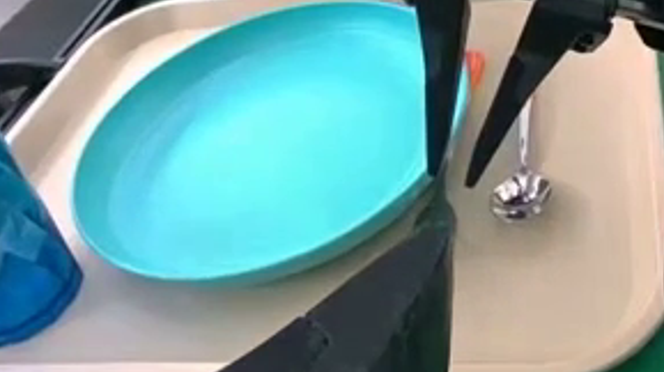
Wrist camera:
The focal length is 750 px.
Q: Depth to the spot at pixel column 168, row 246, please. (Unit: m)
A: 0.465 meters or so.
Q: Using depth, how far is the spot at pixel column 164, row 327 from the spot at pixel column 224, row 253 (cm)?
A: It's about 4.9 centimeters.
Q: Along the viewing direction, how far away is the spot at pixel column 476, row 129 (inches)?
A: That's 18.5 inches.
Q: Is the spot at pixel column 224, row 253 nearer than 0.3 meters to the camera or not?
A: no
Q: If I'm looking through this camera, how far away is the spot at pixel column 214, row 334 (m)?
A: The camera is 0.420 meters from the spot at pixel column 214, row 334.
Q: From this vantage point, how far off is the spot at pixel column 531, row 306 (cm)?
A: 36.3 centimeters.
